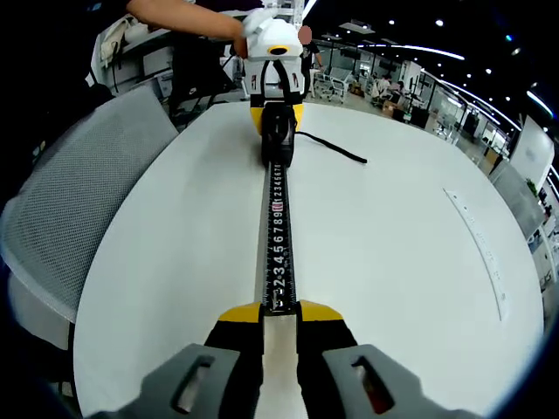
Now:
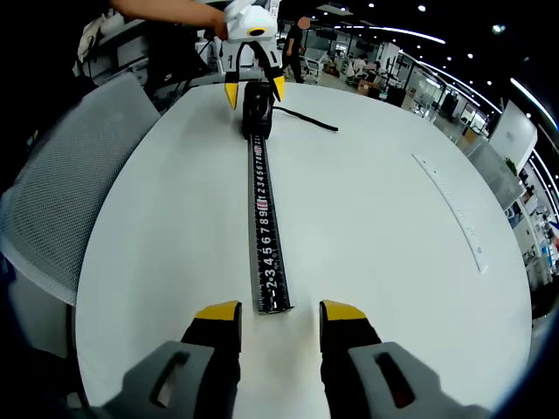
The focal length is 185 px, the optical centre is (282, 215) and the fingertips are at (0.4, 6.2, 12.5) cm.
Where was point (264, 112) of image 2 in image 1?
[284, 135]
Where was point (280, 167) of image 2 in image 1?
[300, 194]
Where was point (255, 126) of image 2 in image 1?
[276, 152]
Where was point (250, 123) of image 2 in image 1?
[269, 149]
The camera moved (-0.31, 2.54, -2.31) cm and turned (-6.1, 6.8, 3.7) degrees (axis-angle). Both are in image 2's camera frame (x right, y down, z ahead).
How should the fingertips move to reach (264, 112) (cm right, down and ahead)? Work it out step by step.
In image 1: (284, 135)
Lens distortion: too large to triangulate
Depth by eye ≈ 24.3 cm
Right of the camera ≈ -2.7 cm
Down from the camera ≈ -15.4 cm
From the fingertips = (right, down, depth) - fingertips = (-2.7, -15.4, 24.3) - (0.4, 6.2, 12.5) = (-3.1, -21.6, 11.8) cm
Is that point where the fingertips would close? no
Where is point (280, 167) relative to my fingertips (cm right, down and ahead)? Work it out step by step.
In image 1: (300, 194)
Lens distortion: too large to triangulate
Depth by eye ≈ 24.1 cm
Right of the camera ≈ -0.2 cm
Down from the camera ≈ -6.5 cm
From the fingertips = (right, down, depth) - fingertips = (-0.2, -6.5, 24.1) - (0.4, 6.2, 12.5) = (-0.6, -12.7, 11.6) cm
Is that point where the fingertips would close? no
